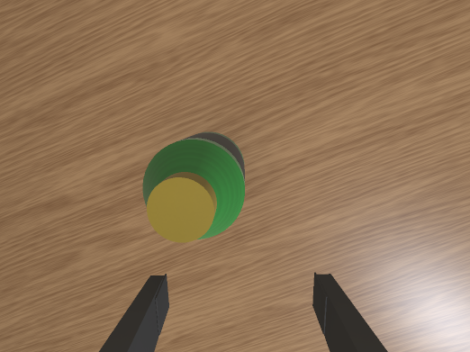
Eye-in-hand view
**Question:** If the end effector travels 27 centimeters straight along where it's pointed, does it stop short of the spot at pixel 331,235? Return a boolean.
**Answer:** false

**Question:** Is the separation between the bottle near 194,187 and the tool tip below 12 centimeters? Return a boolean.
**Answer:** true

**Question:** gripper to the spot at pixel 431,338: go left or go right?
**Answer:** right

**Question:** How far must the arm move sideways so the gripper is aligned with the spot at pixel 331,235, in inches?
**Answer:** 3.1 inches to the right

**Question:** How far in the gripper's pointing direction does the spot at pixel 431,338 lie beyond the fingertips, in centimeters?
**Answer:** 10.8 centimeters

